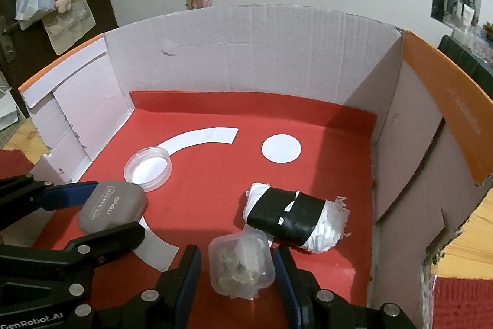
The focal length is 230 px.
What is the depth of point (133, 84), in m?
0.217
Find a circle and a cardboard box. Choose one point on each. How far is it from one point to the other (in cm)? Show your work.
Circle: at (281, 147), depth ≈ 18.4 cm
Cardboard box: at (324, 60), depth ≈ 14.4 cm
Difference in the image plane ≈ 7.0 cm
Depth difference = 18.4 − 14.4 = 4.0 cm
Total distance = √(difference in the image plane² + depth difference²) = √(7.0² + 4.0²) = 8.1 cm
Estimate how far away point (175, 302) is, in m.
0.074
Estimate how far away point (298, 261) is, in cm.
12.7
